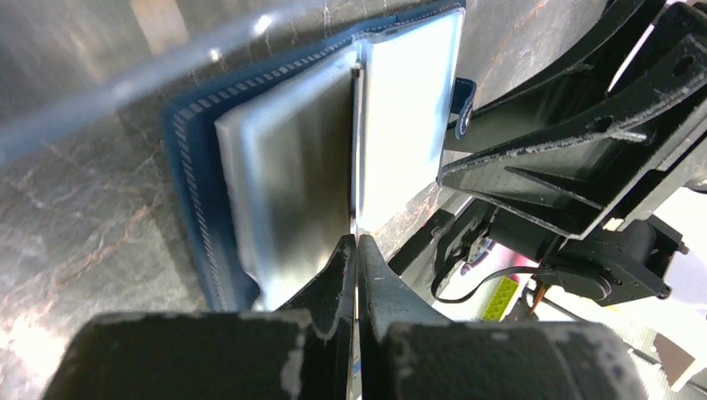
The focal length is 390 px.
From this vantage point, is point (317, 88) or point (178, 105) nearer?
point (178, 105)

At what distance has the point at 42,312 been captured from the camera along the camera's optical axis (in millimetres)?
101

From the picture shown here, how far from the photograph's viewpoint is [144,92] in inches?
3.76

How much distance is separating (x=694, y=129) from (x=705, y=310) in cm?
22.4

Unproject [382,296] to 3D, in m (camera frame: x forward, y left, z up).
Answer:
(0.087, -0.007, -0.022)

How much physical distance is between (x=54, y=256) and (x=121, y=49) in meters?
0.05

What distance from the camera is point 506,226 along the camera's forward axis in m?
0.37

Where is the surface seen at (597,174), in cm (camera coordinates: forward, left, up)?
(18.5, -12.0, 1.3)

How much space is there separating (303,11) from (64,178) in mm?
81

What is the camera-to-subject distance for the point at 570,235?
20.1cm

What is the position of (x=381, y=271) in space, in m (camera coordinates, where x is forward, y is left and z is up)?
(0.104, -0.008, -0.019)

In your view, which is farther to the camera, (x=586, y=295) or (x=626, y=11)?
(x=586, y=295)

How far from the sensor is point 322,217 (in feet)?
0.53

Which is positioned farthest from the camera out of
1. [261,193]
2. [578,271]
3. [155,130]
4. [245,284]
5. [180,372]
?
[578,271]

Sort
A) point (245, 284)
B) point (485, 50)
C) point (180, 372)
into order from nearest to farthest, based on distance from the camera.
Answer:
point (180, 372)
point (245, 284)
point (485, 50)

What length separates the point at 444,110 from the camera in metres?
0.20

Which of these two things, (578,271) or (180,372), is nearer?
(180,372)

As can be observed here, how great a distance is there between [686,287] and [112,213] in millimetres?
380

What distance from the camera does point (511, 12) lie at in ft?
0.79

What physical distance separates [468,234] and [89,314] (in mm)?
309

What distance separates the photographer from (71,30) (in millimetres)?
79

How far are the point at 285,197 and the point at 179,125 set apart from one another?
43 mm

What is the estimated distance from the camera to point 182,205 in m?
0.12
